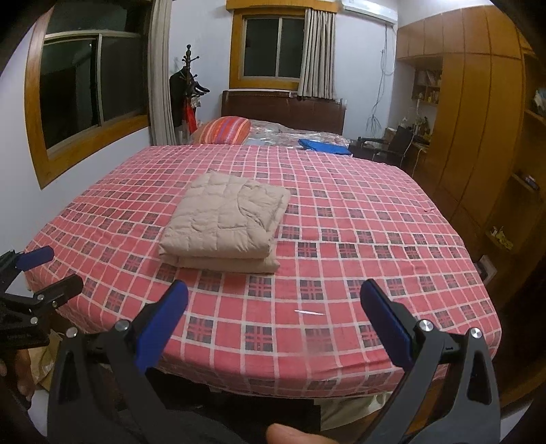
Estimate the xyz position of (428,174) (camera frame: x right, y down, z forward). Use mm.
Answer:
(1770, -573, 1905)

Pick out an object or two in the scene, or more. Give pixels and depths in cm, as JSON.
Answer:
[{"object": "bed", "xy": [375, 239], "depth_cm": 50.9}, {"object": "beige quilted garment", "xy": [224, 224], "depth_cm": 37.9}]

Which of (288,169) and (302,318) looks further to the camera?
(288,169)

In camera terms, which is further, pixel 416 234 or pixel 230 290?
pixel 416 234

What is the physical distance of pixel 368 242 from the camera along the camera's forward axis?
1.635 ft

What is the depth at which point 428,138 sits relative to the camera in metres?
2.46

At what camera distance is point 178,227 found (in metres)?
0.38

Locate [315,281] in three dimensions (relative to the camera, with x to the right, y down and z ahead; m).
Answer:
(0.079, 0.113, 0.396)

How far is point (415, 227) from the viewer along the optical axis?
56.6 cm

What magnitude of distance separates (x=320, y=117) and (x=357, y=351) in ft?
11.18

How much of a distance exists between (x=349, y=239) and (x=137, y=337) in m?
0.50

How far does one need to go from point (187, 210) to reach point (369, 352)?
1.440 ft

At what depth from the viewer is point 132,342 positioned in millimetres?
63

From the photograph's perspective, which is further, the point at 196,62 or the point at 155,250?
the point at 196,62

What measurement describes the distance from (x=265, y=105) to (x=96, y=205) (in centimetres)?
315.8

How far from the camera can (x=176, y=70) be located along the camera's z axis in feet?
7.25

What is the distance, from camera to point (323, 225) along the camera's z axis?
0.54m

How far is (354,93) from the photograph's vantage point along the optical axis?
2.75m
